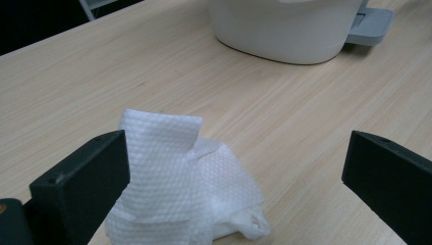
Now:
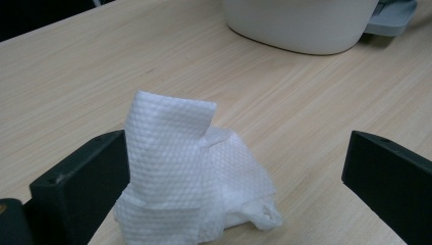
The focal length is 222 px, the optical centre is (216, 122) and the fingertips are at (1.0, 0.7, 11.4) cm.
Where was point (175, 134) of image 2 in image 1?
[163, 148]
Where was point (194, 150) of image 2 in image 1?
[182, 163]
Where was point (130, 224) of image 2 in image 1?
[121, 238]
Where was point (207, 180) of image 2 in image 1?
[196, 192]
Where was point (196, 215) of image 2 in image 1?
[185, 227]
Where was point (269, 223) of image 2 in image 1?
[257, 232]
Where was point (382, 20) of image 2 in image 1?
[362, 31]
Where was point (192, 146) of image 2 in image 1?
[180, 159]
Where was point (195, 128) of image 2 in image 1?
[182, 142]
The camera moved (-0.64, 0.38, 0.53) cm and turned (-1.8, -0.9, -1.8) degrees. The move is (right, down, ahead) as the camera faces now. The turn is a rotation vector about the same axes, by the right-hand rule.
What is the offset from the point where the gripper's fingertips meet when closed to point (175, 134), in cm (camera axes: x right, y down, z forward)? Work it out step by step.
Match in image 1: (163, 148)
Lens distortion: small
Corrected for the turn = (163, 148) rotated by (1.8, 0.9, 1.8) degrees = (166, 139)
Shift in x = 166 − 175 = -9 px, too small to triangulate
Depth ≈ 12.6 cm
Right of the camera = (x − centre x) × depth / focal length = (175 − 216) × 12.6 / 222 = -2.3 cm
Down from the camera = (y − centre y) × depth / focal length = (134 − 122) × 12.6 / 222 = 0.7 cm
Offset = (right, down, depth) − fingertips = (-2.3, 0.7, 12.6) − (1.0, 0.7, 11.4) = (-3.3, 0.0, 1.2) cm
Between the fingers? maybe
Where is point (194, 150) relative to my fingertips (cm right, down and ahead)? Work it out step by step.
Match in image 1: (182, 163)
Lens distortion: small
Corrected for the turn = (182, 163) rotated by (1.8, 0.9, 1.8) degrees = (185, 155)
Shift in x = 185 − 194 = -9 px, too small to triangulate
Depth ≈ 13.6 cm
Right of the camera = (x − centre x) × depth / focal length = (194 − 216) × 13.6 / 222 = -1.3 cm
Down from the camera = (y − centre y) × depth / focal length = (150 − 122) × 13.6 / 222 = 1.7 cm
Offset = (right, down, depth) − fingertips = (-1.3, 1.7, 13.6) − (1.0, 0.7, 11.4) = (-2.3, 1.0, 2.2) cm
Between the fingers? no
